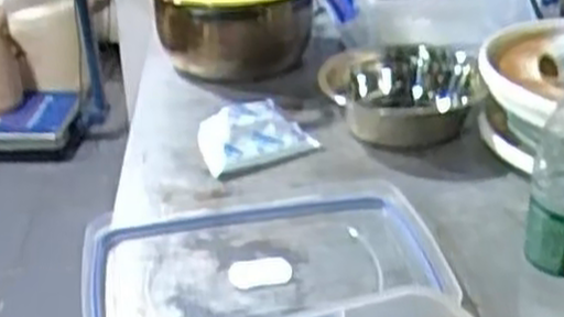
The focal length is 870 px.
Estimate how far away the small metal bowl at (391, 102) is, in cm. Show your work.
Edges: (323, 93), (484, 84)
True size ≈ 18.4 cm
Size in the image = √((484 - 323)² + (93 - 84)²) = 161 px
Depth = focal length × true size / size in the image = 870 × 18.4 / 161 = 99.4 cm
